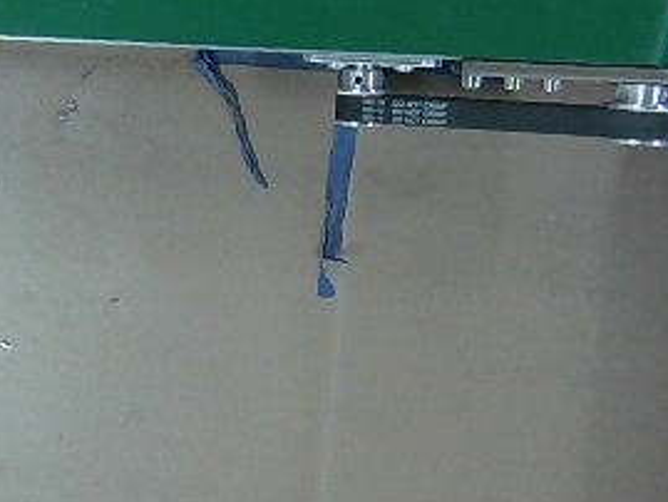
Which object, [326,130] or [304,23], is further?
[326,130]

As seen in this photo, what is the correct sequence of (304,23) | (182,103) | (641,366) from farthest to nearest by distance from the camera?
1. (641,366)
2. (182,103)
3. (304,23)

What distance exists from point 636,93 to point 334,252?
5.61 inches

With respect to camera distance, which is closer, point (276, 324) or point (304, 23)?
point (304, 23)

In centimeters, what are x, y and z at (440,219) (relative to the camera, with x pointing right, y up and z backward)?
(4.5, 1.3, -49.9)

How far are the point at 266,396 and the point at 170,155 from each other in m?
0.114

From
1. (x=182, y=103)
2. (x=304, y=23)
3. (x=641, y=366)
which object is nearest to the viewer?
(x=304, y=23)

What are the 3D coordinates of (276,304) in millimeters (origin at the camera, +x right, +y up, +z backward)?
(-25, -23, -502)

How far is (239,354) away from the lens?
0.505 meters

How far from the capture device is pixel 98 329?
0.500 metres

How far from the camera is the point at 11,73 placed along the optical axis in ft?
1.568

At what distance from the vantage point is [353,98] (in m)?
0.444

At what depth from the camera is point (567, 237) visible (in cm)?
50.4

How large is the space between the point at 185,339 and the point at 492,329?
5.28 inches

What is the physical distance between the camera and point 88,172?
1.598 feet

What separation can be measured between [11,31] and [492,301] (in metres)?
0.232

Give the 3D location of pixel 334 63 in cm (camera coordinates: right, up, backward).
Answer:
(0.0, 6.8, -42.4)

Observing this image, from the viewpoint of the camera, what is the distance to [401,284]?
0.503 m

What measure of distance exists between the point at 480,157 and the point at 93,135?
0.537ft

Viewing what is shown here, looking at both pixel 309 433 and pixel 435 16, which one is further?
pixel 309 433

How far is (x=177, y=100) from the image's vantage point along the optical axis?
484 mm

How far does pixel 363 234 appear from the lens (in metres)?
0.499

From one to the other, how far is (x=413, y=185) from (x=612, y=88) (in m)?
0.099
